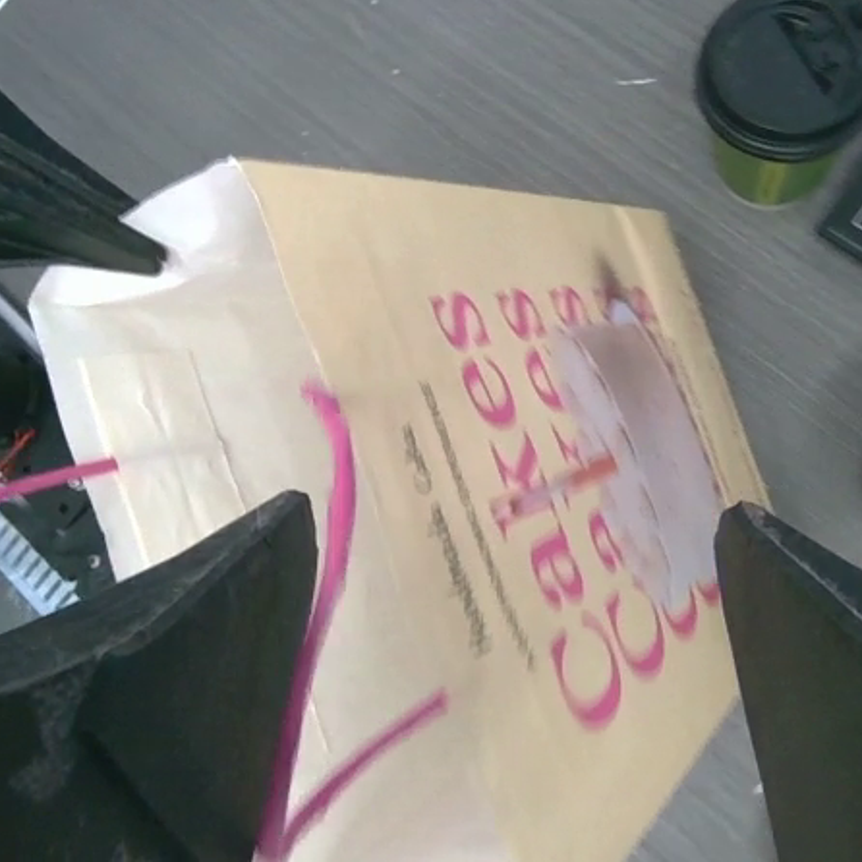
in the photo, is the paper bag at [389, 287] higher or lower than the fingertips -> higher
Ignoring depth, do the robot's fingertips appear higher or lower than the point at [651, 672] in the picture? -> higher
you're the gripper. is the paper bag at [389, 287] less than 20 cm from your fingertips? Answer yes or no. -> yes
